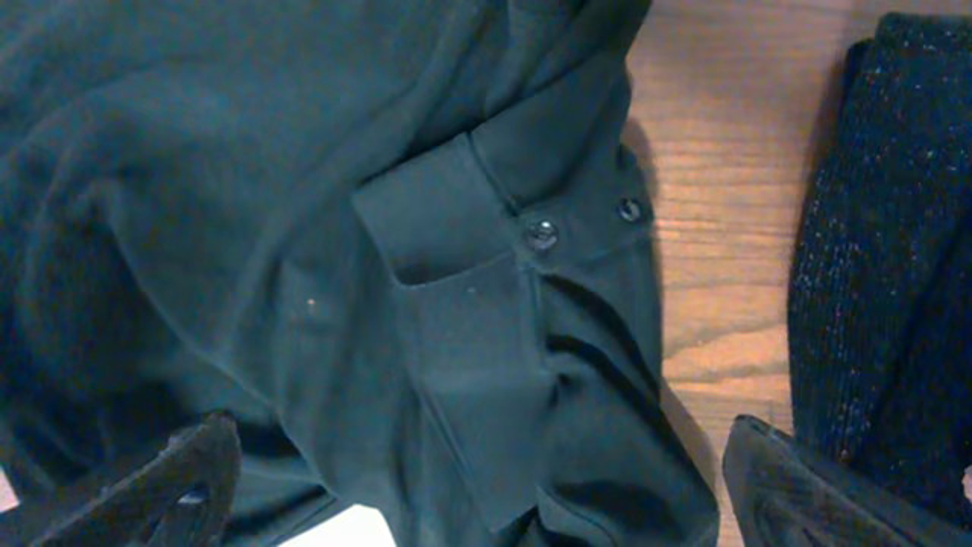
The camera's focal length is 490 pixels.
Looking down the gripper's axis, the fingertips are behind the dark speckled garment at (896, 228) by 0.148 metres.
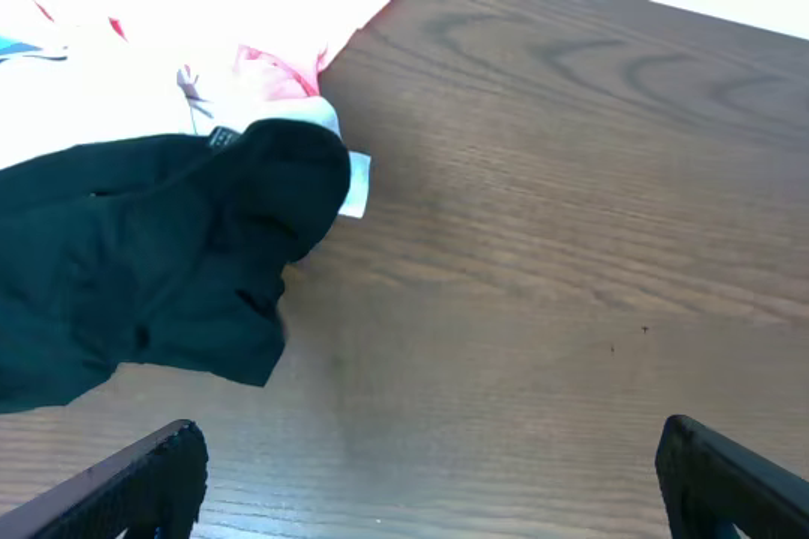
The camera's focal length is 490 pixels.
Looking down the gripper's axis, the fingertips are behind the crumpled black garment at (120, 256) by 0.198 metres.
